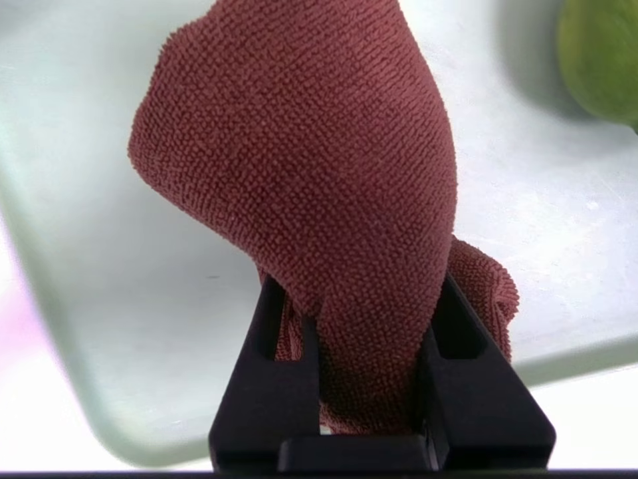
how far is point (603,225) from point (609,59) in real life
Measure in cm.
7.8 centimeters
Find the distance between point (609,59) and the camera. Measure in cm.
13.1 centimeters
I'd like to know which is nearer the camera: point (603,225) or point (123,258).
Point (603,225)
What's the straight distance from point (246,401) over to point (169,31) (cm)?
18.1 centimeters
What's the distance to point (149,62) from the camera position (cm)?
19.7 centimeters
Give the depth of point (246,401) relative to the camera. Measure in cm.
7.2 centimeters
